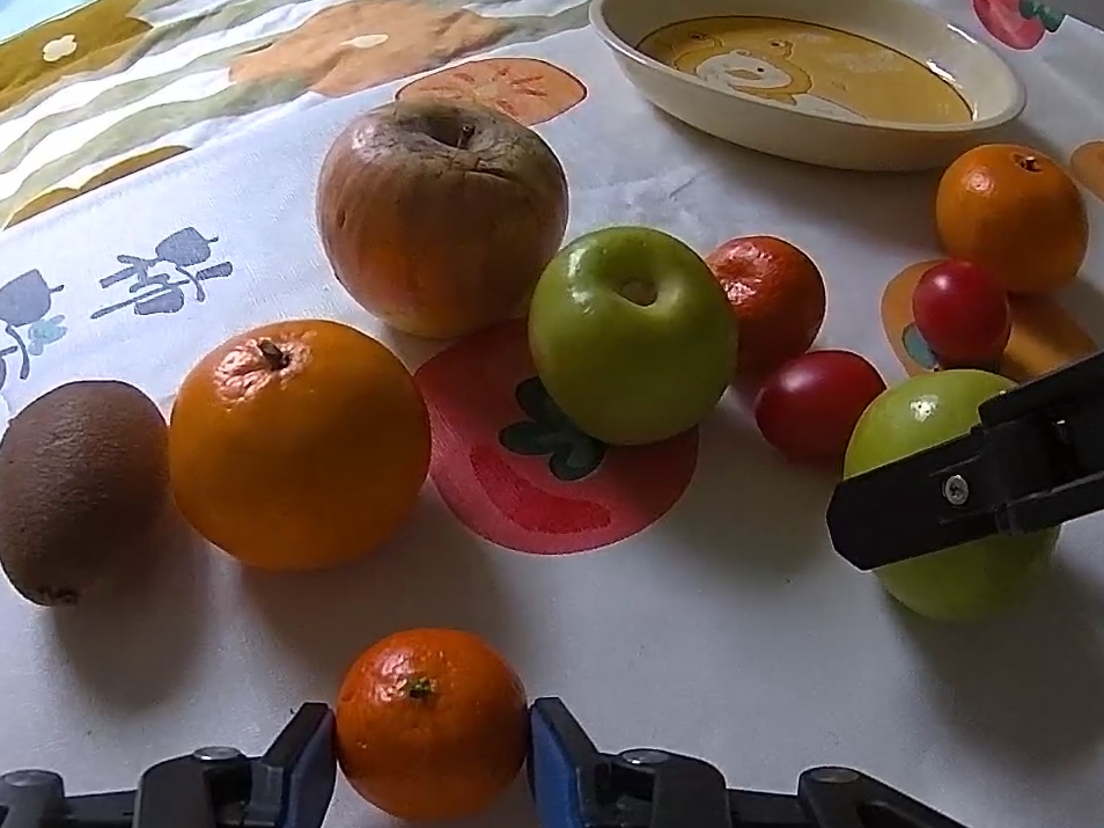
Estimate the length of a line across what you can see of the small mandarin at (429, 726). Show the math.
Real size ~ 3.5 cm
Endpoints: (429, 628), (429, 821)
Size in the image = 821 - 628 = 193 px
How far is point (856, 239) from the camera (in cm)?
26.6
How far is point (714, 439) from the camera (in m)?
0.218
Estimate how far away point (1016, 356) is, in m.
0.226
